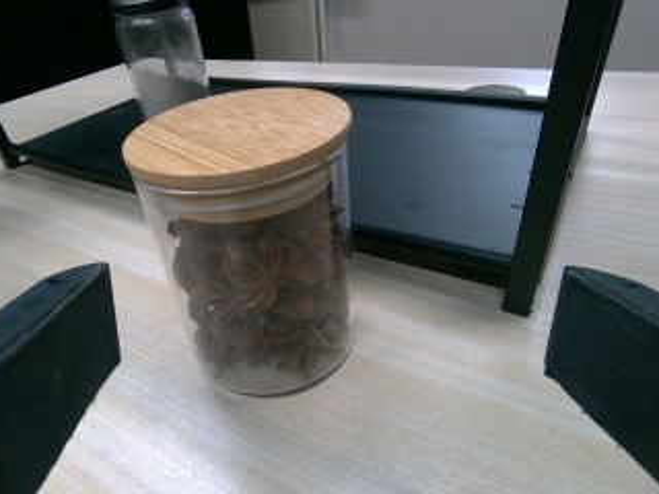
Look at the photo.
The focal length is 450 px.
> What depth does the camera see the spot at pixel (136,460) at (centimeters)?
The depth is 13.8 cm.
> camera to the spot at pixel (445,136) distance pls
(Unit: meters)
Somewhere near 0.301 m.
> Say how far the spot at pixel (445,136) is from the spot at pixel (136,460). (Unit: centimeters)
The distance is about 25.6 cm.
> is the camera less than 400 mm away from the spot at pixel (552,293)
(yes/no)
Yes.
